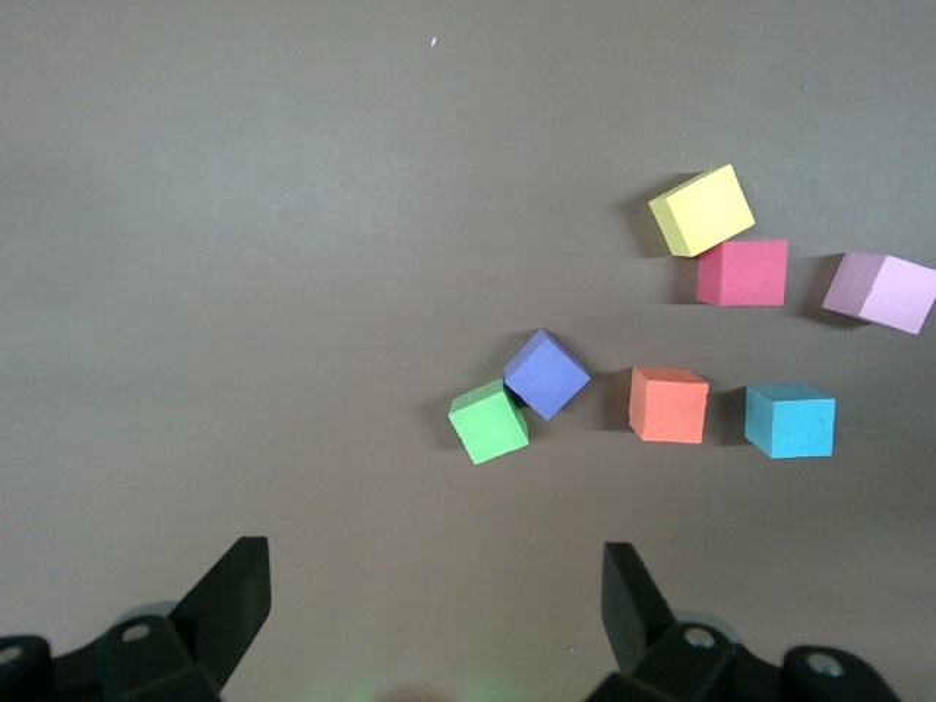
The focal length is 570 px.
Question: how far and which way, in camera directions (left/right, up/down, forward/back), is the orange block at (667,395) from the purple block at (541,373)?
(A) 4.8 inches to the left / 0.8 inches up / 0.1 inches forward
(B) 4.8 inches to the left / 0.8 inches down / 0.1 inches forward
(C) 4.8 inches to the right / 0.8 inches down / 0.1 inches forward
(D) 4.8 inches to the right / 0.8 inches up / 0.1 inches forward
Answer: C

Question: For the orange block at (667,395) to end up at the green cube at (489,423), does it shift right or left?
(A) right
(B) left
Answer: B

